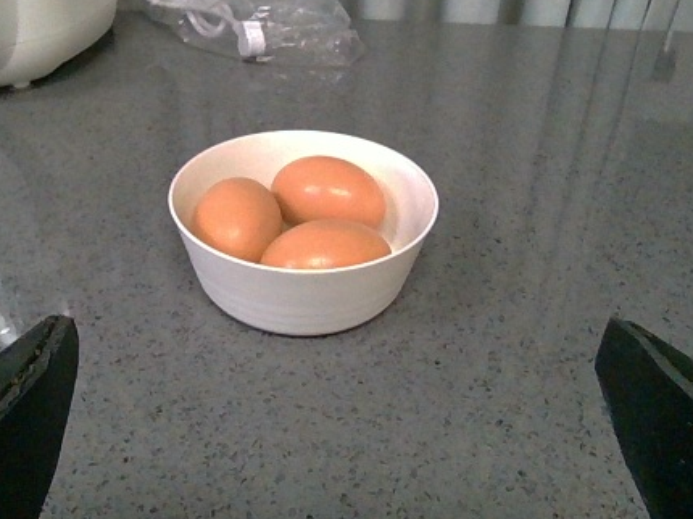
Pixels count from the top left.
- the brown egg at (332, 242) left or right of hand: right
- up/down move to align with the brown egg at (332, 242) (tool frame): 3.0 inches down
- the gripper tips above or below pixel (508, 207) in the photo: below
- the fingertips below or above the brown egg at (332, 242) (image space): below
